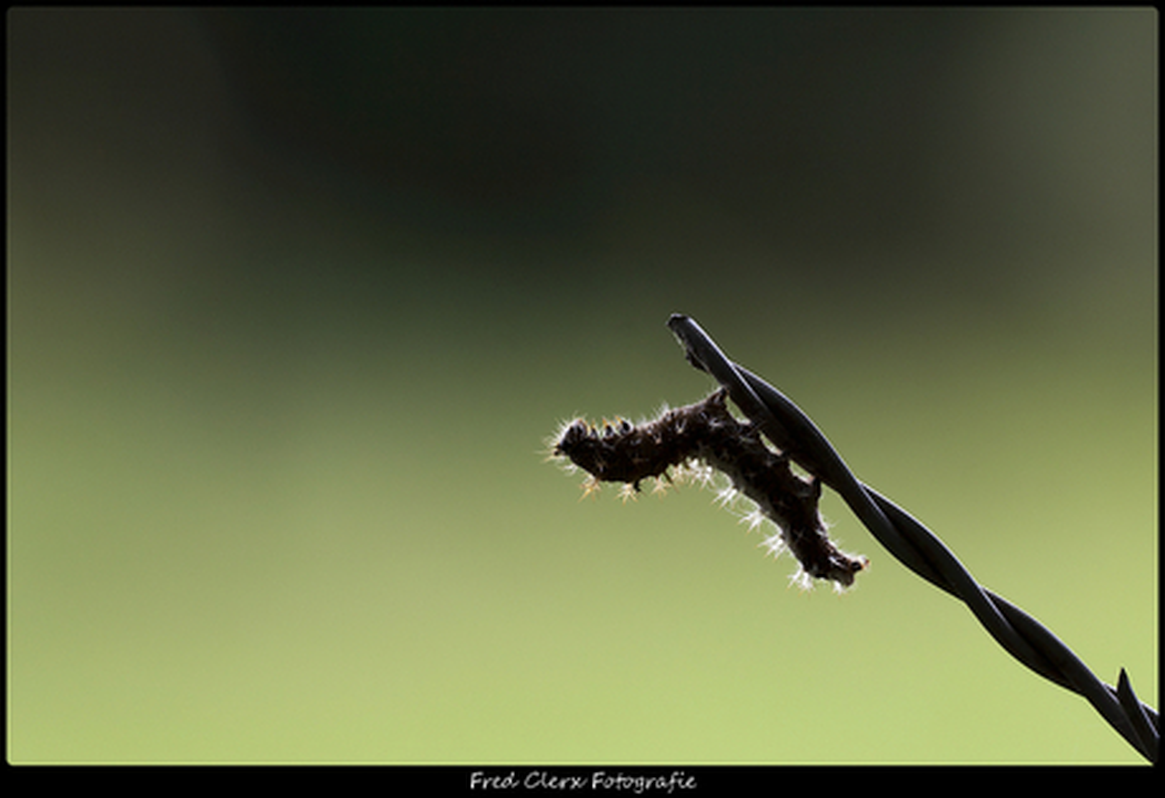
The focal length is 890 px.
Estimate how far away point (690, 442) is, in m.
0.101
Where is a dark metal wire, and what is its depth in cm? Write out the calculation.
Position in the image: (918, 543)
Edge pixels: (669, 325), (1156, 751)
Size in pixels = √((1156 − 669)² + (751 − 325)²) = 647 px
Actual size ≈ 6.9 cm
Depth = focal length × actual size / size in pixels = 890 × 6.9 / 647 = 9.5 cm
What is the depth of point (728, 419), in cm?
10.0
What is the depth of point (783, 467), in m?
0.099
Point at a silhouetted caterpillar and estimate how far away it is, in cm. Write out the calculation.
Position in the image: (723, 457)
Edge pixels: (571, 421), (867, 561)
Size in pixels = √((867 − 571)² + (561 − 421)²) = 327 px
Actual size ≈ 3.7 cm
Depth = focal length × actual size / size in pixels = 890 × 3.7 / 327 = 10.1 cm
